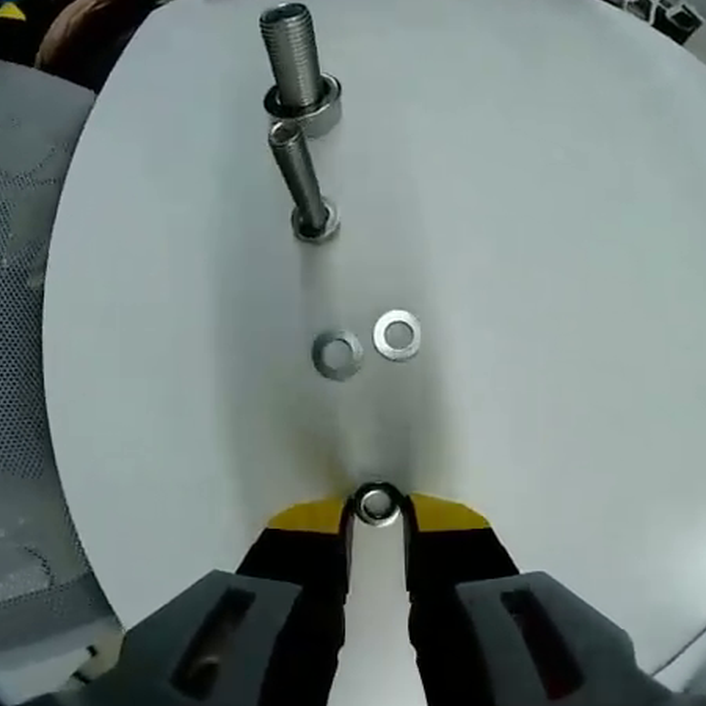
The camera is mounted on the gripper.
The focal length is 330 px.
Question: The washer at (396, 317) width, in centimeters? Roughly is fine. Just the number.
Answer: 2

